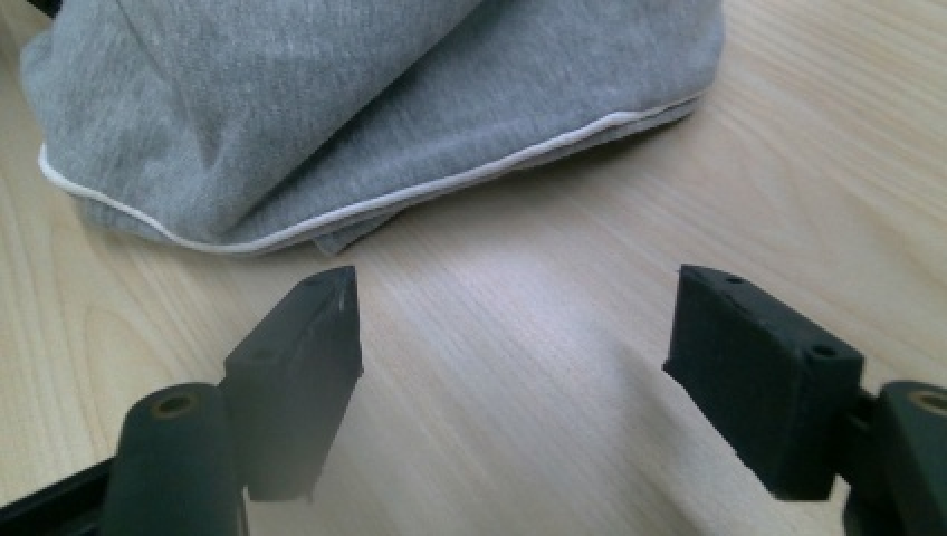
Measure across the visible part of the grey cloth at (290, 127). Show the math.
Real span ≈ 18.3 cm
Opposite edges: (43, 127), (653, 127)
Apparent span = 653 - 43 = 610 px
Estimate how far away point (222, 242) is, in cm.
14.0
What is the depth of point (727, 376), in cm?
8.1
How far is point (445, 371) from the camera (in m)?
0.126
